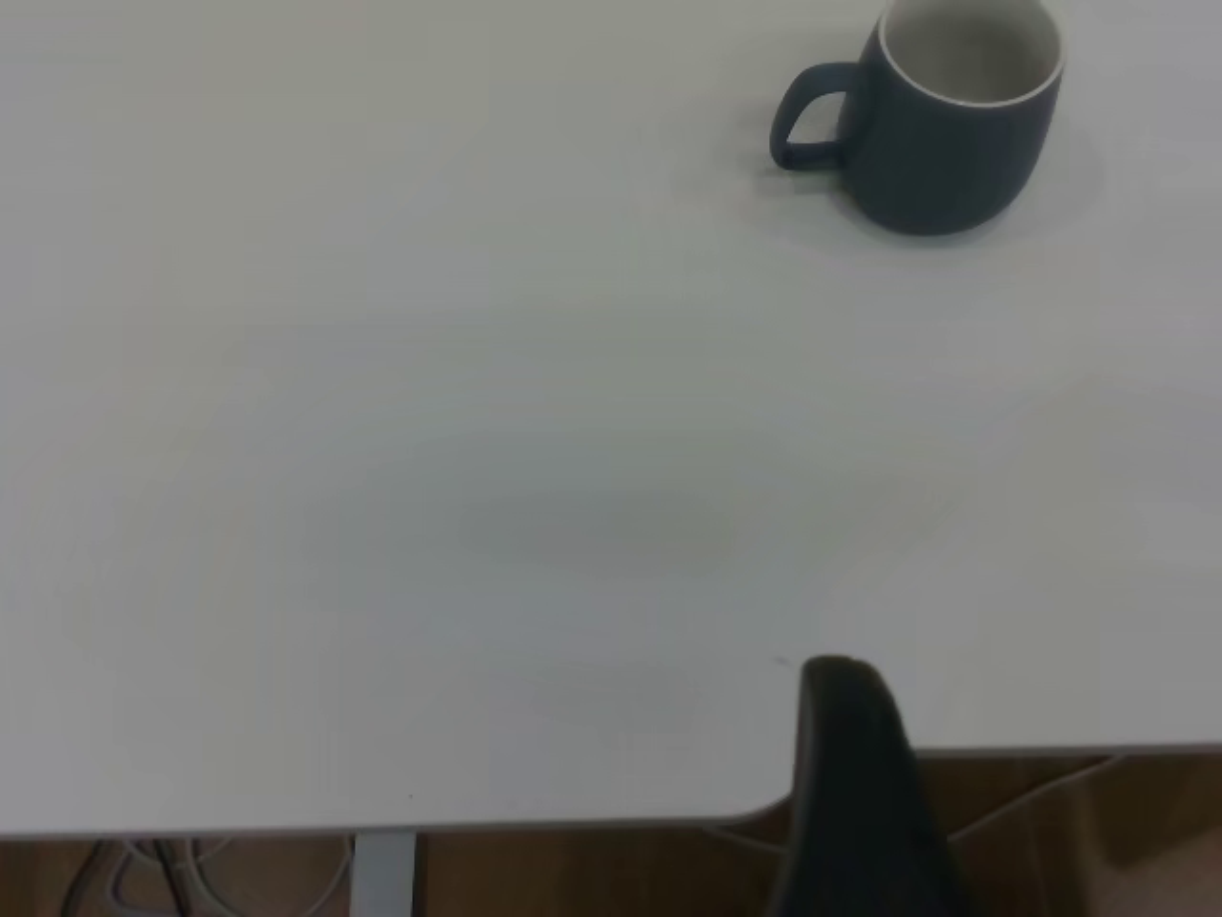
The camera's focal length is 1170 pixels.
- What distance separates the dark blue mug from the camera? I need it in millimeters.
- Its depth is about 496 mm.
